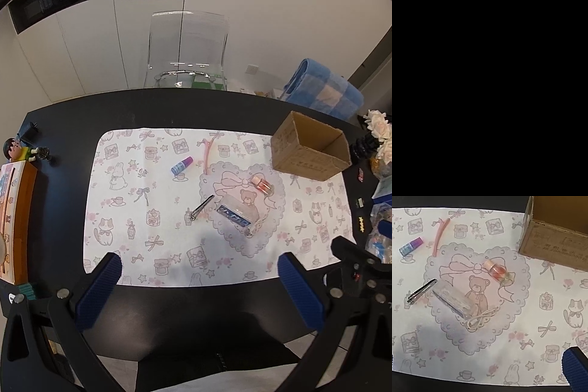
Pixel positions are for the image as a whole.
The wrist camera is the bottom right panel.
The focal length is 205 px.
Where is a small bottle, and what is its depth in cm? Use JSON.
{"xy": [498, 271], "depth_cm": 42.6}
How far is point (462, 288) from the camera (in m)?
0.434
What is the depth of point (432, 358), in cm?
41.5
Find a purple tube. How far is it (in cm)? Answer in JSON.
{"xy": [410, 246], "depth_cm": 43.2}
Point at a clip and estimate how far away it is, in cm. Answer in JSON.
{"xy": [422, 291], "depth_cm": 43.2}
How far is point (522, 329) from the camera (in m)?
0.424
